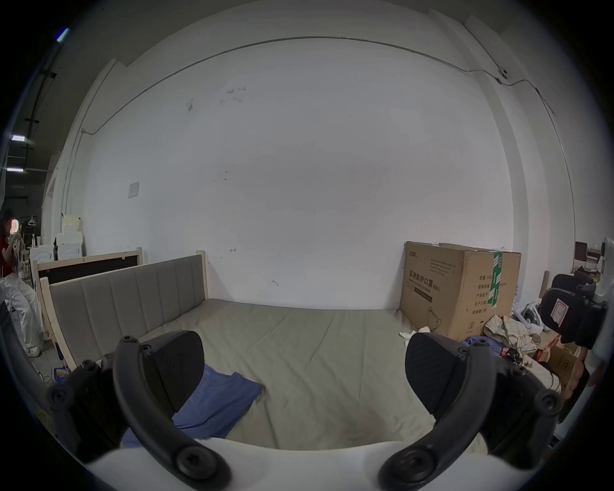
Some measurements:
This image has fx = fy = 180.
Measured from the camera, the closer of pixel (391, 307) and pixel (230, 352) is pixel (230, 352).
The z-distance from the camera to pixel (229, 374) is 530 millimetres.
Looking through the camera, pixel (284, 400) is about 438 millimetres away.
